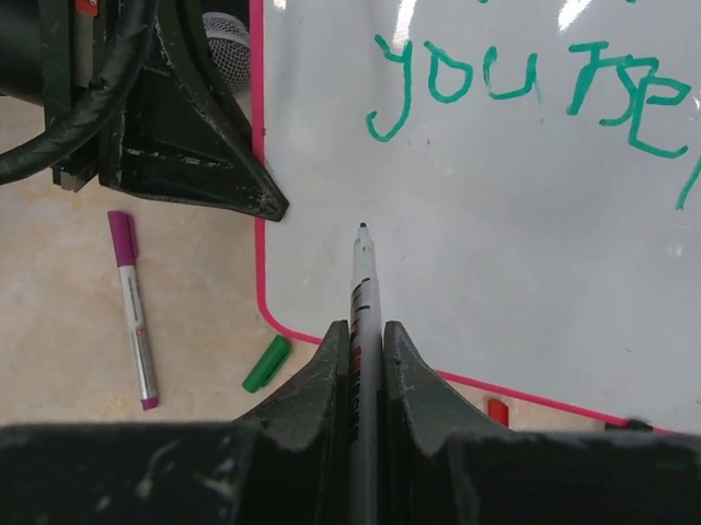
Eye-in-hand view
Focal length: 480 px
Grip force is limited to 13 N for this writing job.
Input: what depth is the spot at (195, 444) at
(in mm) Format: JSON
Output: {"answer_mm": 33}
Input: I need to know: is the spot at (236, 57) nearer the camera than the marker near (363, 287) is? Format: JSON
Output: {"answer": false}
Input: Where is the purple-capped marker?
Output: It is on the beige surface to the left of the whiteboard.
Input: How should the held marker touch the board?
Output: Tip first, with light pressure
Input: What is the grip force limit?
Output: 13 N
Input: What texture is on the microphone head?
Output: Mesh
